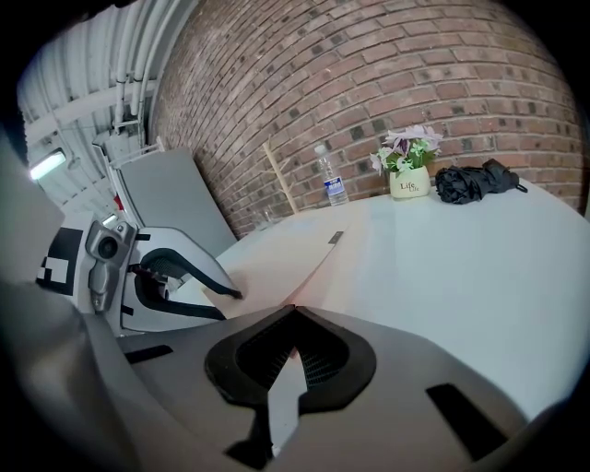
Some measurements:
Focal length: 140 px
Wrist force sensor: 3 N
Prompt: From the camera, how far is the spot at pixel x=390, y=241? Say it as you would aloud.
Response: Nine inches.

Prompt: Depth estimate for the spot at pixel x=417, y=239, please. Say it as you would aloud.
Response: Eight inches.

Prompt: Checking: how far is the small flower pot at pixel x=408, y=182 from my camera right now? Say it as you would aloud.
Response: Twelve inches.

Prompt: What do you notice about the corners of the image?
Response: They're dark, with fisheye-style vignetting.

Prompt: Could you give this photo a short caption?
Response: Robot gripper at a white table

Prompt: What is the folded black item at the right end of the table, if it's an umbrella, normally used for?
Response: An umbrella is normally used to keep rain off a person.

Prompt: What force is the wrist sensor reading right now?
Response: The wrist force sensor is reading 3 N.

Prompt: Camera-to-spot at pixel x=395, y=265 range? Say it as you would aloud.
Response: Seven inches.

